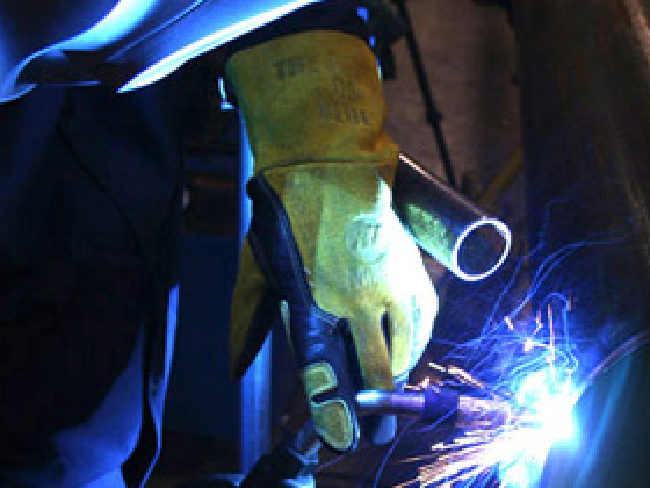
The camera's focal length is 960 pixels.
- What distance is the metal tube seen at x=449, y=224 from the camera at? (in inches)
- Approximately 25.9 inches.
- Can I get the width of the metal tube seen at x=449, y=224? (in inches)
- My estimate is 1.8 inches.
